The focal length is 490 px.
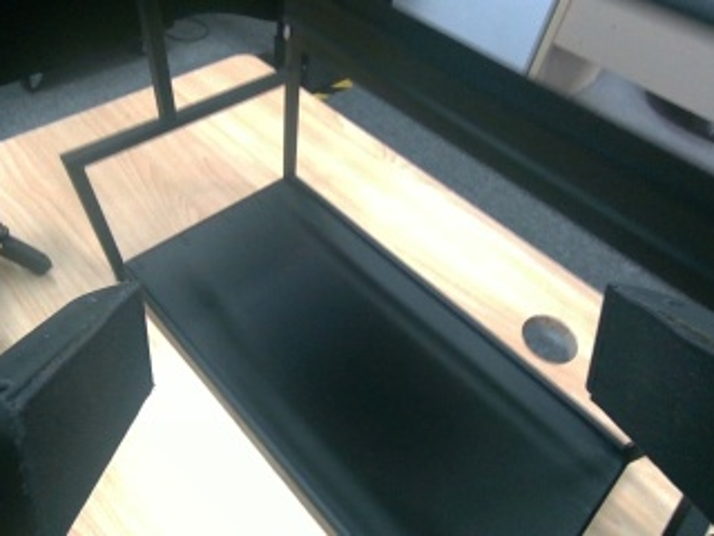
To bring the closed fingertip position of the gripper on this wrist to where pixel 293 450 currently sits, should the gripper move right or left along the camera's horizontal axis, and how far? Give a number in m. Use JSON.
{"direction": "left", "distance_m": 0.045}

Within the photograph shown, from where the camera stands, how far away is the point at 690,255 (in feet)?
0.800

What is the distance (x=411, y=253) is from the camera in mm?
470

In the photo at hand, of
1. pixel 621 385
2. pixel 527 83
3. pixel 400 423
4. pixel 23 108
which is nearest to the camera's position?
pixel 621 385

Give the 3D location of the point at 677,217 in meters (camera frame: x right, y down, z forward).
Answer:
(0.151, -0.024, 0.239)

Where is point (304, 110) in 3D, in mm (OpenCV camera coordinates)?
(-65, -193, 593)

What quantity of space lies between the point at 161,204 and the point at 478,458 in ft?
1.185

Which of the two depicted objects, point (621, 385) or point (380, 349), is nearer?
point (621, 385)

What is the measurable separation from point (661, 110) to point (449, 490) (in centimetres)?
193.3

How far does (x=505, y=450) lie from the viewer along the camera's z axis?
0.353 metres

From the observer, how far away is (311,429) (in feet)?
1.120

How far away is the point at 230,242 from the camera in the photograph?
0.437 metres

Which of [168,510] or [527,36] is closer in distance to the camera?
[168,510]

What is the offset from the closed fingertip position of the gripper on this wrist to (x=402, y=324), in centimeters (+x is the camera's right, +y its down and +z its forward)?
(3.6, 4.1, 29.5)

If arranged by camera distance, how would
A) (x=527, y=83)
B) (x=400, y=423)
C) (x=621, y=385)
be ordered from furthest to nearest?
(x=400, y=423), (x=527, y=83), (x=621, y=385)

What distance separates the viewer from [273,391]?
0.354 meters

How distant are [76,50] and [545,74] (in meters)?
1.506

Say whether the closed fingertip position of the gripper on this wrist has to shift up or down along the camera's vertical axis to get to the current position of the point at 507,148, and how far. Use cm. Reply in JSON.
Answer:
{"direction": "up", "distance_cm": 7.5}

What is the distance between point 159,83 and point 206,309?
17.4cm

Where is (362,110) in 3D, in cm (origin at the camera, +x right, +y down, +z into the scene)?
(1.7, -56.2, 173.6)

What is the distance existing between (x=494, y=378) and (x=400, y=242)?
0.516 feet

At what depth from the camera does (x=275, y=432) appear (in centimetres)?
33.5

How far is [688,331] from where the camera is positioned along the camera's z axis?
0.077m

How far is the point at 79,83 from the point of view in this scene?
1553 mm

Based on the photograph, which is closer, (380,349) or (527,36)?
(380,349)

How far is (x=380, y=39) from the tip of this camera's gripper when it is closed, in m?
0.244

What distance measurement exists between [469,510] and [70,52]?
1767 mm
